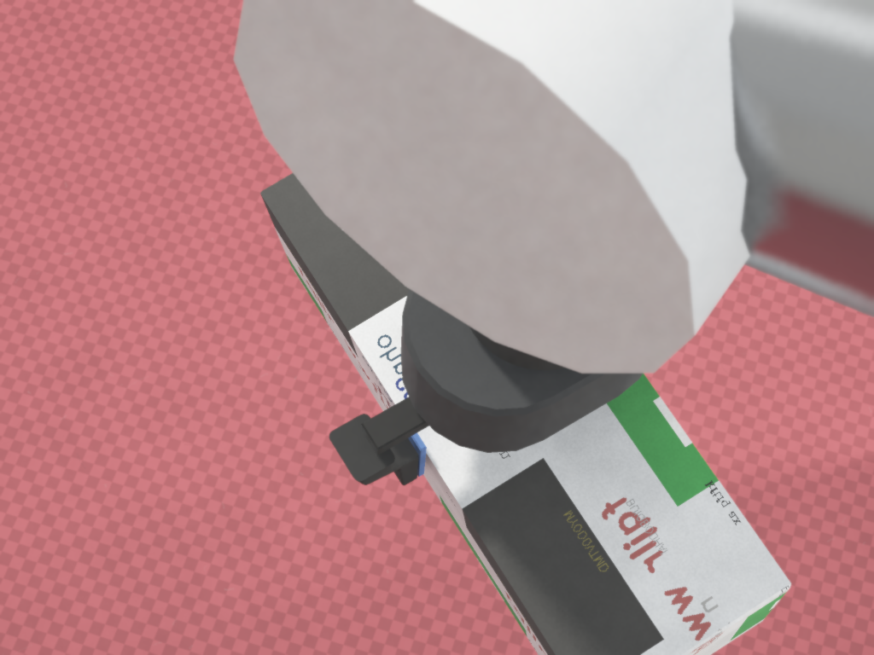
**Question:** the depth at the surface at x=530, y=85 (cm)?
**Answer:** 25.3 centimeters

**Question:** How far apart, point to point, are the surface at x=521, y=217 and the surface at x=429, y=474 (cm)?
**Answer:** 26.3 centimeters

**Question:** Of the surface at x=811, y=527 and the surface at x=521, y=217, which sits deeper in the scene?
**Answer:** the surface at x=811, y=527

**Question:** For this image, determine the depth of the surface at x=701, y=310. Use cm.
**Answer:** 28.1 centimeters

